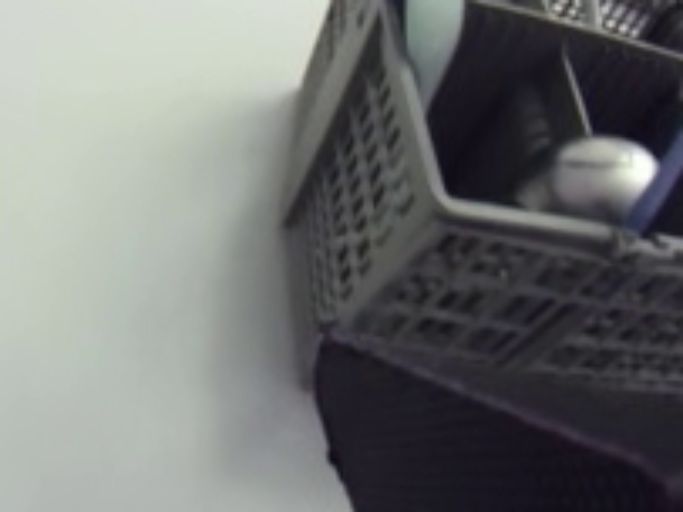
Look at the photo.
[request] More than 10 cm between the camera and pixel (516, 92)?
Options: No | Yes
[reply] Yes
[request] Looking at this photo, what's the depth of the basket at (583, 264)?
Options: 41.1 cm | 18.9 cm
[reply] 18.9 cm
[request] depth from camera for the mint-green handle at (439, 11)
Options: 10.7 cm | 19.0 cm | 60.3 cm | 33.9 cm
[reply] 19.0 cm
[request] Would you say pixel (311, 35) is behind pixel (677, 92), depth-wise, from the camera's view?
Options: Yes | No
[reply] Yes
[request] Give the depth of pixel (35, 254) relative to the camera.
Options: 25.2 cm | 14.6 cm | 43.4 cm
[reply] 25.2 cm
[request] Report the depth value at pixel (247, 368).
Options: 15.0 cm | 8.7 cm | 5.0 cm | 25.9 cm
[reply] 25.9 cm
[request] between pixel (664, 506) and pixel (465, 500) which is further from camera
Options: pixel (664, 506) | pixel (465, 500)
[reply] pixel (465, 500)
